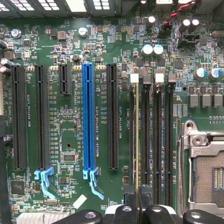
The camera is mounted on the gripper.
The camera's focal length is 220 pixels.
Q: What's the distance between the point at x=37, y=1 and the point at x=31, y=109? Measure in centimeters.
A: Around 8.8cm, point to point.
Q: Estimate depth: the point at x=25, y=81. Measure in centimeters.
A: It's about 20.2cm away.
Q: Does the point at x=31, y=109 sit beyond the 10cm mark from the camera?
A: Yes.
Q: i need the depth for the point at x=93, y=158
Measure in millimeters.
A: Looks like 191mm.
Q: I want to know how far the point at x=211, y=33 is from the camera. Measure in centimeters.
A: Its depth is about 19.2cm.
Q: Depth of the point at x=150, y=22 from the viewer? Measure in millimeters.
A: Somewhere near 184mm.
